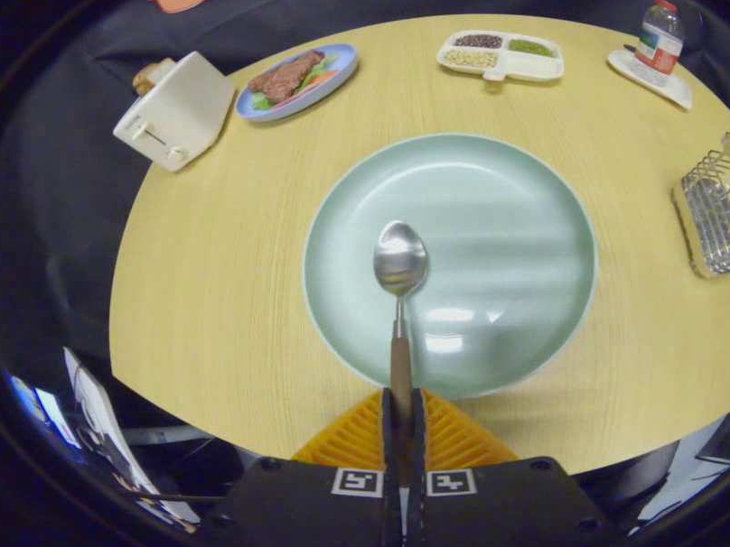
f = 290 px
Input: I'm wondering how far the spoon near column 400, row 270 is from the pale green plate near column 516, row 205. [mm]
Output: 102 millimetres
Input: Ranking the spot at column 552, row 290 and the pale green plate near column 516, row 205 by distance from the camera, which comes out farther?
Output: The more distant is the pale green plate near column 516, row 205.
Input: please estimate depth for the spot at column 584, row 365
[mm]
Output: The spot at column 584, row 365 sits about 144 millimetres away.
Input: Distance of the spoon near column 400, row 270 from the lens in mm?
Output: It's roughly 194 millimetres from the lens.
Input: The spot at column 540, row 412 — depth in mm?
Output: Estimated at 145 millimetres.
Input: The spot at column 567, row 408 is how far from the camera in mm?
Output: That's 138 millimetres.
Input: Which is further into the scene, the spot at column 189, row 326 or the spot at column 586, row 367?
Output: It would be the spot at column 189, row 326.
